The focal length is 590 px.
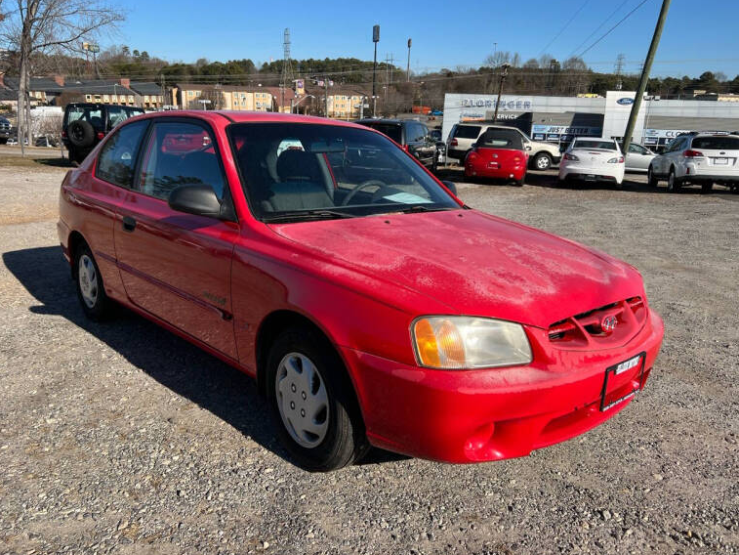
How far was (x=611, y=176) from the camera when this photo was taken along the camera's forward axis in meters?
16.3

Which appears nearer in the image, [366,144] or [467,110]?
[366,144]

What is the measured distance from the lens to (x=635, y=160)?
76.1 ft

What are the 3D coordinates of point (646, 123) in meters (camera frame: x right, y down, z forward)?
(24.24, -13.45, 51.91)

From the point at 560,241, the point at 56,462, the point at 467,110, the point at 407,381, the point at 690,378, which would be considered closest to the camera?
the point at 407,381

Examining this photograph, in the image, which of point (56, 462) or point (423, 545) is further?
point (56, 462)

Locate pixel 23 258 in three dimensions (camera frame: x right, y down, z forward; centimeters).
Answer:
(-393, -22, 671)

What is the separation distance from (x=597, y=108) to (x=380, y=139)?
5734cm

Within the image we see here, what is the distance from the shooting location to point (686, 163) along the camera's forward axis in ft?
52.0

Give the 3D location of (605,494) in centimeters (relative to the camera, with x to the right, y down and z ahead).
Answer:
(103, 95, 260)

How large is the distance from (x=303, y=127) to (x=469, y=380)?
81.4 inches

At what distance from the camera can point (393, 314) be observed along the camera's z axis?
224 cm

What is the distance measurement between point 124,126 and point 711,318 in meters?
5.02

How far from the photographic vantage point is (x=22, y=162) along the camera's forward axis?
18039 millimetres

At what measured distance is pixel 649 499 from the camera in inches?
101

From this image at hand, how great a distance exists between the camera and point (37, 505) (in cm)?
243

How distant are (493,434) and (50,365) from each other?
2.95m

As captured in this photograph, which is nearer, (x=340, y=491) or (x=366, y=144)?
(x=340, y=491)

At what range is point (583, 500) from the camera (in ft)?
8.39

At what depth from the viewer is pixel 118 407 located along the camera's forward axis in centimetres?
327

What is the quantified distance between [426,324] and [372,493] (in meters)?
0.86

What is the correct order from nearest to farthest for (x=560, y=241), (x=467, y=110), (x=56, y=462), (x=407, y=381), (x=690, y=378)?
1. (x=407, y=381)
2. (x=56, y=462)
3. (x=560, y=241)
4. (x=690, y=378)
5. (x=467, y=110)

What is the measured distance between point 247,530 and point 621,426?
205cm
